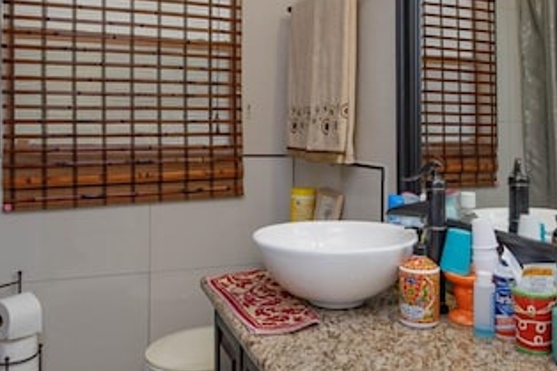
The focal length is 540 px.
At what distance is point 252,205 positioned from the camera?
2.44 meters

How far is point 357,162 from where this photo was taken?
1.93 metres

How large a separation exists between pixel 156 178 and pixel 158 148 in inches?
4.9

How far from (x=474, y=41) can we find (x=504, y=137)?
0.92ft

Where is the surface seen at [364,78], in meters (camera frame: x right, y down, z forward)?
(0.30, -0.37, 1.85)

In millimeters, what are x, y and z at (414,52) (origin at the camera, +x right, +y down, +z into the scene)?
(408, -399, 1573)

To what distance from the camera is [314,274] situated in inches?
44.1

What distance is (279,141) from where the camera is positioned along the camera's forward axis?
8.09 feet

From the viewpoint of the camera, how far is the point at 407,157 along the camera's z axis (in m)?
1.62

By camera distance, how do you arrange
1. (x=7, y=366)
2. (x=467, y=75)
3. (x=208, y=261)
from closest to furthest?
(x=467, y=75) → (x=7, y=366) → (x=208, y=261)

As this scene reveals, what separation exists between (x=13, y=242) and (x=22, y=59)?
2.25 feet

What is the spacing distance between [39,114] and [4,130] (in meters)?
0.13

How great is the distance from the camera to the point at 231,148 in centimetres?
237

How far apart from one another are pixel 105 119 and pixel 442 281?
58.7 inches

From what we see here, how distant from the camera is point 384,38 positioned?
1727 millimetres

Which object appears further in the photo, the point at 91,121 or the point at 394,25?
the point at 91,121

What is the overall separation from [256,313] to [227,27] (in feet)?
4.92

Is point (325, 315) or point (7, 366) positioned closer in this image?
point (325, 315)

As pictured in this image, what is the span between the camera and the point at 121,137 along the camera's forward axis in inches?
86.6

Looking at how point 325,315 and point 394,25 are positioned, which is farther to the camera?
point 394,25

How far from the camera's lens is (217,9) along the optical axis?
2.32m

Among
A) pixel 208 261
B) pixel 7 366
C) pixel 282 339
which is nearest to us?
pixel 282 339

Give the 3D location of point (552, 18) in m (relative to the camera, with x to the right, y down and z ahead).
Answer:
(0.62, -0.37, 1.15)
